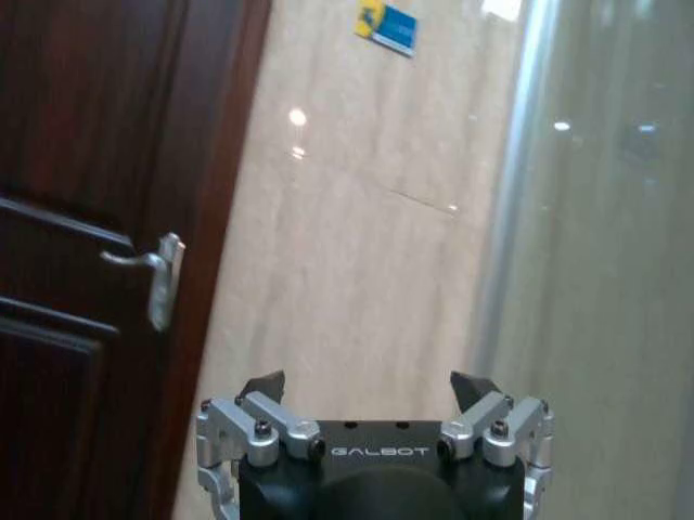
Checking: how far is pixel x=187, y=113 from my camera right now? Close to 71.1 cm.
Say how far pixel x=187, y=113 is from pixel x=107, y=99. It comes to 15.2 cm.
Based on this photo, what's the distance between pixel x=86, y=489 and pixel x=171, y=146? Roughly 53.8 cm.
How far does the camera sit from pixel x=107, y=99? Around 69.5 cm.
Tell me if pixel x=171, y=146 is nearer to the camera than 50 cm. (yes/no) no
Tell which is farther away: pixel x=206, y=112 or pixel x=180, y=437. Pixel x=206, y=112 is the more distant one.
